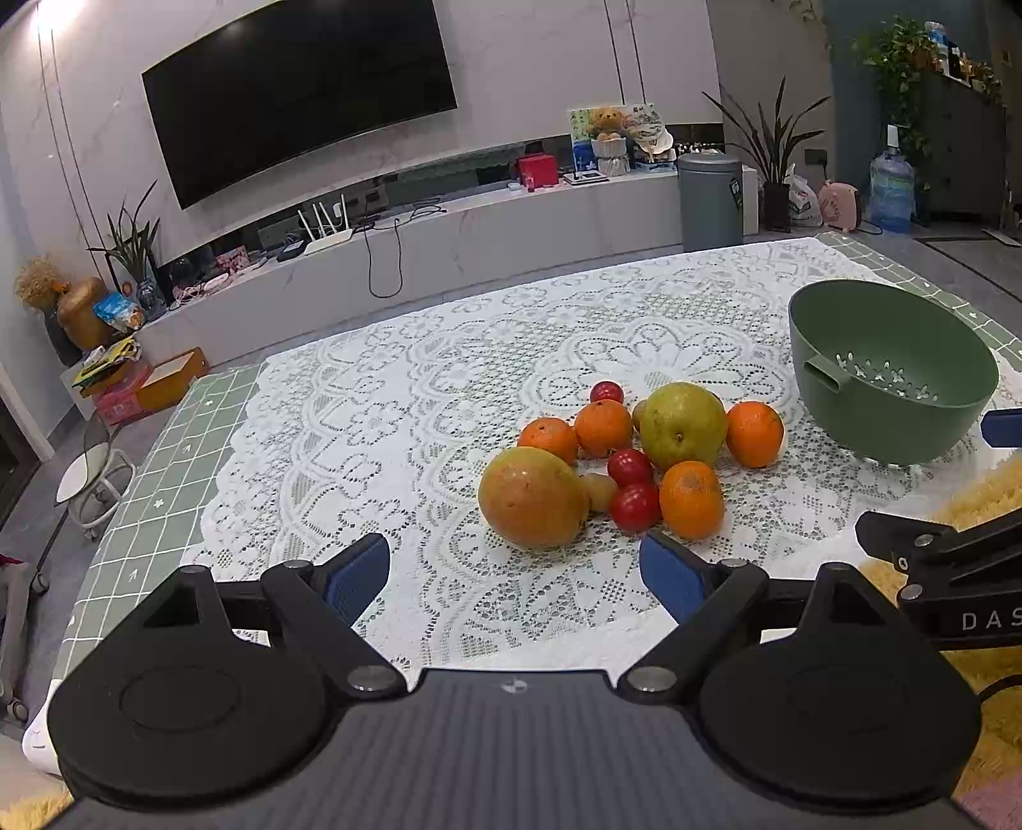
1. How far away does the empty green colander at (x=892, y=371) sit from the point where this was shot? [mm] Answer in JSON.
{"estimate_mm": 354}
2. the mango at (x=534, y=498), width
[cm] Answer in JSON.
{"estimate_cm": 6.8}
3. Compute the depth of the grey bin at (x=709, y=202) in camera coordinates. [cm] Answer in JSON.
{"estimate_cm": 149.5}
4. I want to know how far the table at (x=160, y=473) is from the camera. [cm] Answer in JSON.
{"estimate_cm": 46.3}
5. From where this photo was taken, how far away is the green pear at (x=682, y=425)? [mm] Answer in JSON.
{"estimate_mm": 288}
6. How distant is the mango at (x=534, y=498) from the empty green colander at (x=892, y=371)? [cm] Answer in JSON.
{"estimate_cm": 37.8}
